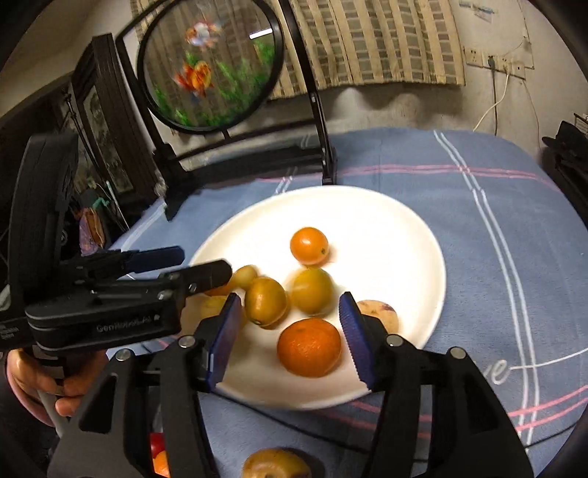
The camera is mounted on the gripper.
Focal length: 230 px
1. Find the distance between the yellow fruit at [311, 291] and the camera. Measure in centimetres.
Around 16.5 cm.
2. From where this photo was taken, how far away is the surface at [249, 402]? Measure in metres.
0.116 m, roughly.
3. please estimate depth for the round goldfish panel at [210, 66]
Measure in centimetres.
The round goldfish panel at [210, 66] sits about 27.9 cm away.
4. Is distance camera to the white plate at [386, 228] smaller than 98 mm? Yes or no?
no
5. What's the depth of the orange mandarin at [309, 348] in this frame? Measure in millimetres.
I'd estimate 130 mm.
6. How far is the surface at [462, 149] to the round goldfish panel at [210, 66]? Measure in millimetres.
About 465 mm.
